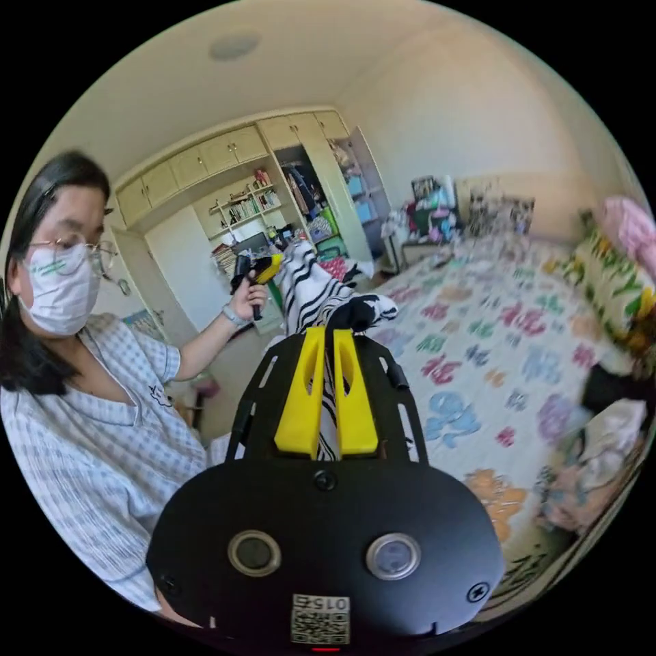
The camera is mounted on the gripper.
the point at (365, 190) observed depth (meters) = 2.77
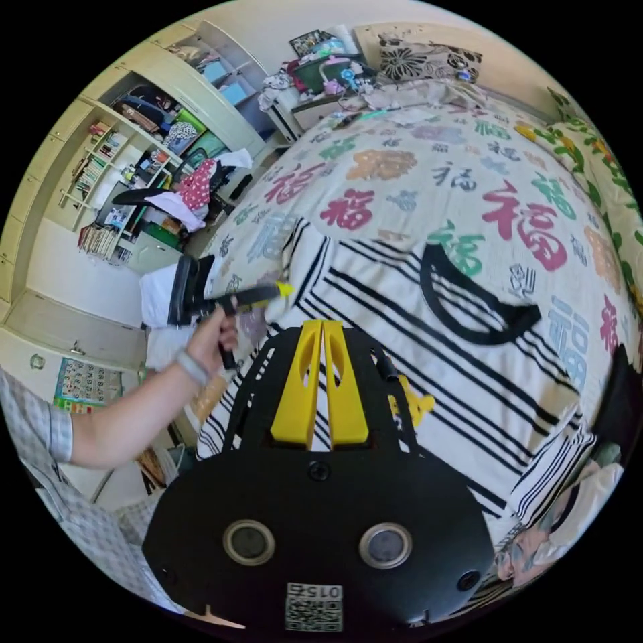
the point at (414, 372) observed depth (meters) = 0.25
